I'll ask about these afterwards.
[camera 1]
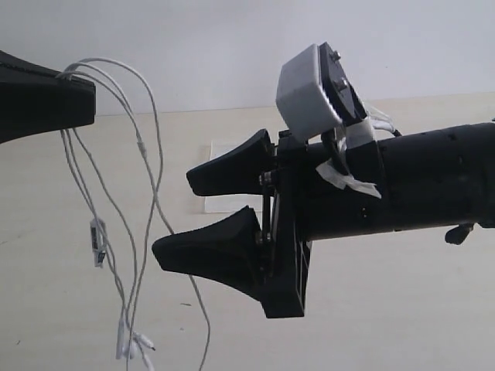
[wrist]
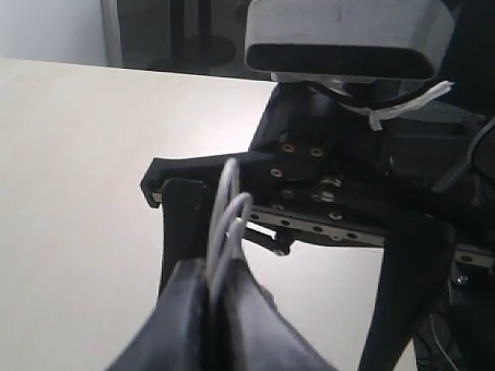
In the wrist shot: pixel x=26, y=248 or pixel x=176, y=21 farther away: Pixel x=176, y=21.
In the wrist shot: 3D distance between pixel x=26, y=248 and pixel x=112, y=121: 11 inches.
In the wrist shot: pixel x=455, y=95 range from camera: 64 inches.
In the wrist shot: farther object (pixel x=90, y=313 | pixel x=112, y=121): Pixel x=112, y=121.
